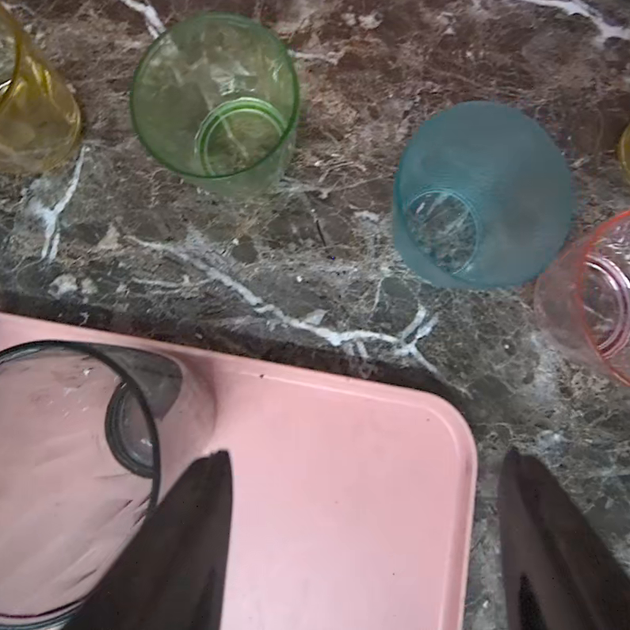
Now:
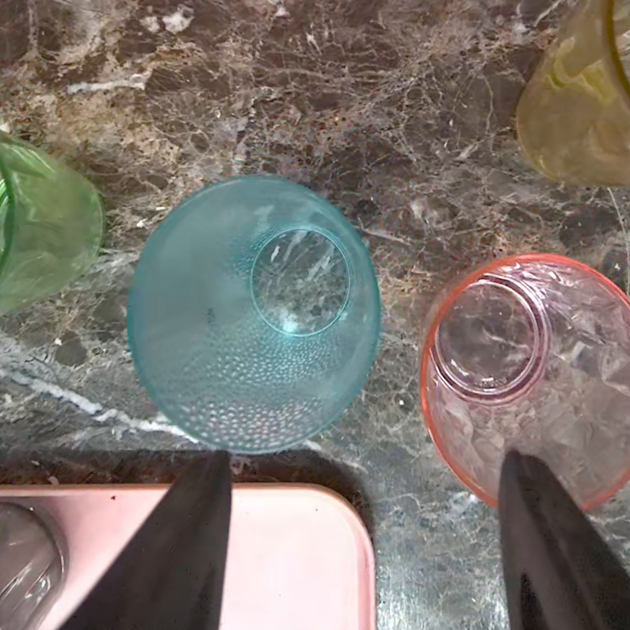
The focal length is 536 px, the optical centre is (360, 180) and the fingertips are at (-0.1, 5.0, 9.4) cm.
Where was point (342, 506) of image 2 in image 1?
[454, 417]
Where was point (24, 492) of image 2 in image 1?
[192, 351]
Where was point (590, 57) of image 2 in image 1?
out of view
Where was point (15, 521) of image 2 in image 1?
[182, 368]
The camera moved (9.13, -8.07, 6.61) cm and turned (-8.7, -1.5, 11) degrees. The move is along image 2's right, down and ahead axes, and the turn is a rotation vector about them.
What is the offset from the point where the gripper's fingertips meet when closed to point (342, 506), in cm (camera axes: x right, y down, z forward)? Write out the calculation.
Same point in image 1: (454, 417)
Lens distortion: small
Without the rotation = (454, 417) rotated by (8.7, 1.5, -11) degrees = (497, 305)
Disparity in y = 305 − 506 = -201 px
Pixels from centre = 305 − 180 = 125 px
Depth = (focal length × move down − pixels from centre × move ahead) / disparity = (536 × (-8.07) − 125 × 6.61) / (-201) = (-4325.52 − 826.25) / (-201) = -5151.77 / (-201) = 25.6 cm
Right of the camera ≈ -0.9 cm
Down from the camera ≈ 14.5 cm
From the fingertips = (right, down, depth) − fingertips = (-0.9, 14.5, 25.6) − (-0.1, 5.0, 9.4) = (-0.8, 9.5, 16.2) cm
If I closed now, would that point be between the fingertips? no
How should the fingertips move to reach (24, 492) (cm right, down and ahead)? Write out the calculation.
Same point in image 1: (192, 351)
Lens distortion: small
Without the rotation = (192, 351) rotated by (8.7, 1.5, -11) degrees = (240, 290)
Disparity in x = 240 − 24 = 216 px
Pixels from centre = 240 − 360 = -120 px
Depth = (focal length × move right − pixels from centre × move ahead) / disparity = (536 × 9.13 − (-120) × 6.61) / 216 = (4893.68 − (-793.2)) / 216 = 5686.88 / 216 = 26.3 cm
Right of the camera ≈ -16.6 cm
Down from the camera ≈ 14.3 cm
From the fingertips = (right, down, depth) − fingertips = (-16.6, 14.3, 26.3) − (-0.1, 5.0, 9.4) = (-16.5, 9.3, 16.9) cm
If I closed now, would that point be between the fingertips? no
